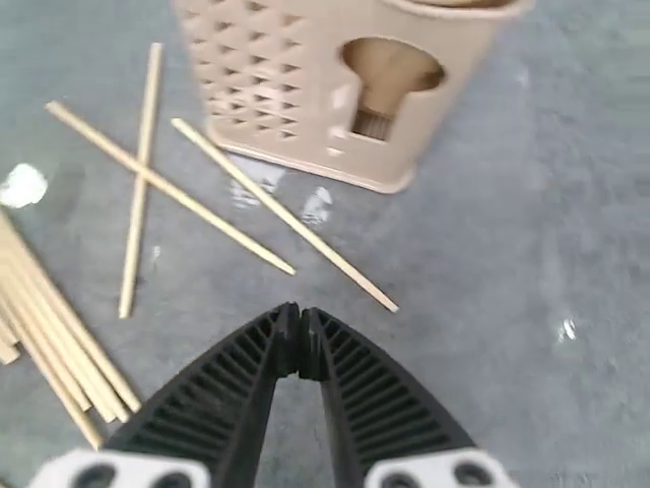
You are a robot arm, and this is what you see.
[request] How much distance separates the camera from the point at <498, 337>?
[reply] 29.0 cm.
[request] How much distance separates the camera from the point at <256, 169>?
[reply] 31.0 cm.
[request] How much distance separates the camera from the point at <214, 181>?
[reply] 30.5 cm.
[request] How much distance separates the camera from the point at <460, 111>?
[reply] 33.8 cm.
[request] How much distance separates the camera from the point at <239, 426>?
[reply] 8.7 cm.
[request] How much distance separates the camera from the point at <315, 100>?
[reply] 23.5 cm.
